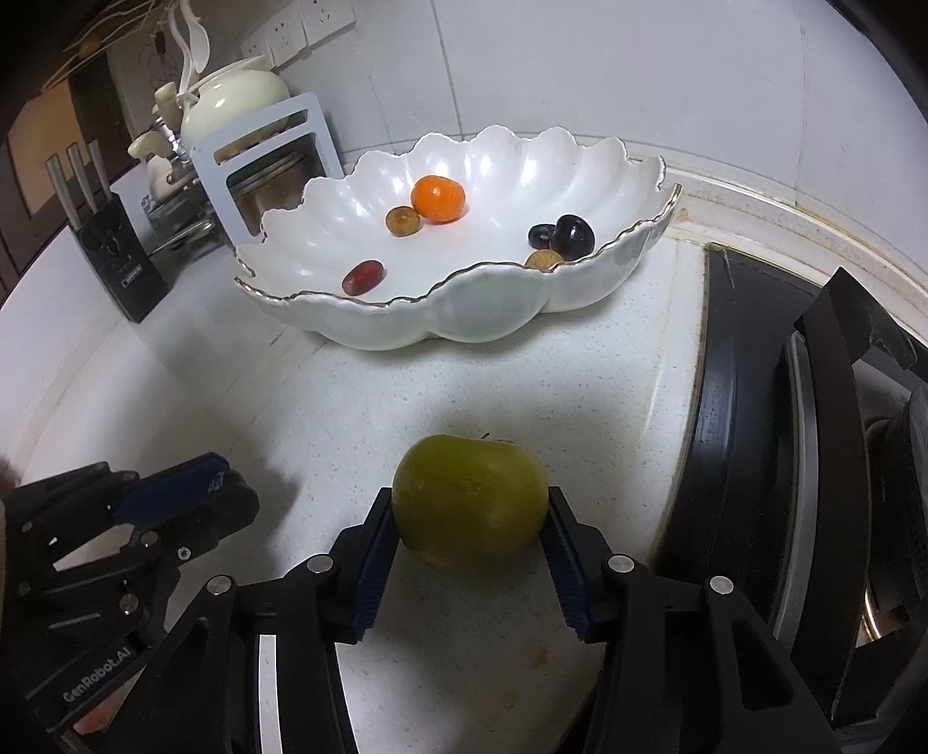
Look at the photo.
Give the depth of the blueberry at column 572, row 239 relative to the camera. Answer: Around 191 millimetres
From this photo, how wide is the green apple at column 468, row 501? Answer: Around 46 millimetres
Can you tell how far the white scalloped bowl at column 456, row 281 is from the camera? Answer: Around 105 millimetres
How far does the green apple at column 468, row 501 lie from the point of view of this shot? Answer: Around 91 millimetres
